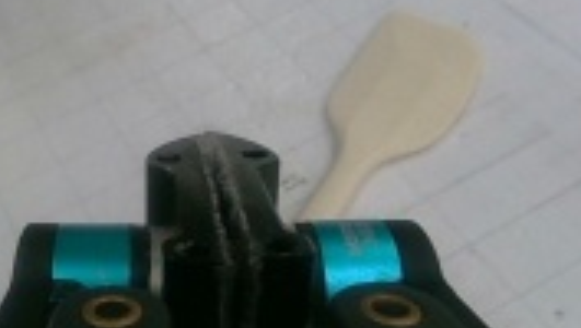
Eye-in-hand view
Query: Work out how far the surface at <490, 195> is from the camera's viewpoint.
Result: 0.238 m
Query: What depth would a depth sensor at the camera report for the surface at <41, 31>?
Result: 0.285 m
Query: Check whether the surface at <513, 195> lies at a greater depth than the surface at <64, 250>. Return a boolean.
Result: true
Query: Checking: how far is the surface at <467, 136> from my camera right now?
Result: 0.252 m
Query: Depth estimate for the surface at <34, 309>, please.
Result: 0.068 m
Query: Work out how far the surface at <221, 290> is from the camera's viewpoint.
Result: 0.073 m
